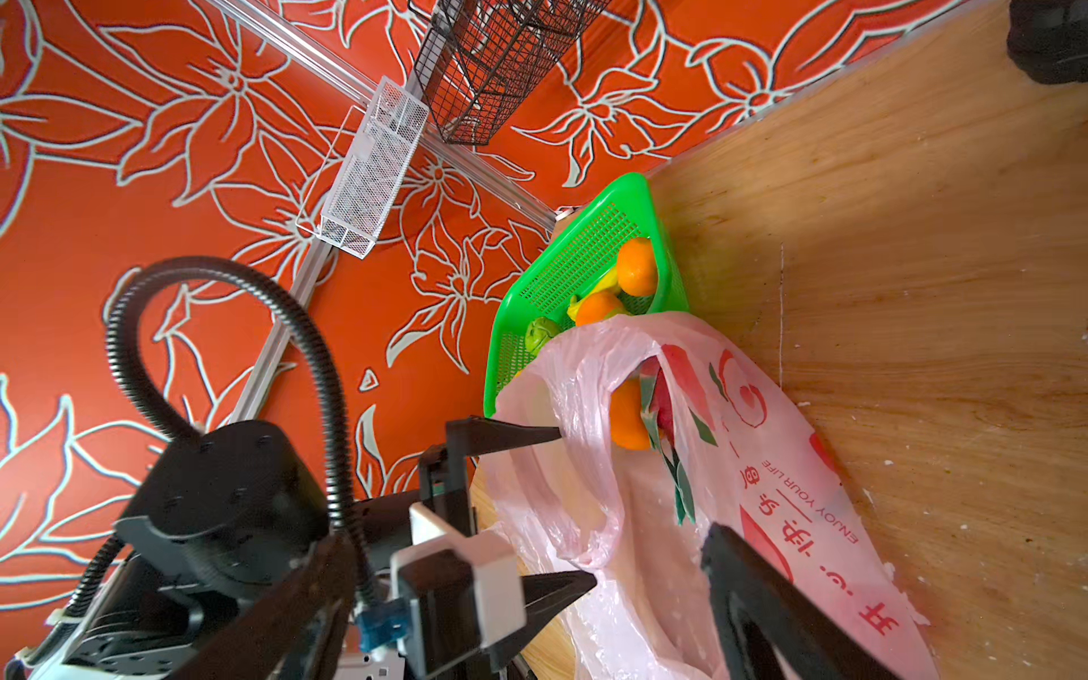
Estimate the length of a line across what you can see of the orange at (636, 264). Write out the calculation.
Actual span: about 7.2 cm
Endpoints: (632, 239), (641, 296)
Span in the image = sqrt((641 - 632)^2 + (296 - 239)^2) = 58 px
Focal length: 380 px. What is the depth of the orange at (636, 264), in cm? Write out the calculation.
Distance from the camera = focal length * actual span / span in the image = 380 * 7.2 / 58 = 47.2 cm
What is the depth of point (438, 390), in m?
0.80
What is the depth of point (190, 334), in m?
0.60
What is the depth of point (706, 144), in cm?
58.3
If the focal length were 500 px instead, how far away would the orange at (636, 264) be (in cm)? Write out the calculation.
Distance from the camera = focal length * actual span / span in the image = 500 * 7.2 / 58 = 62.1 cm
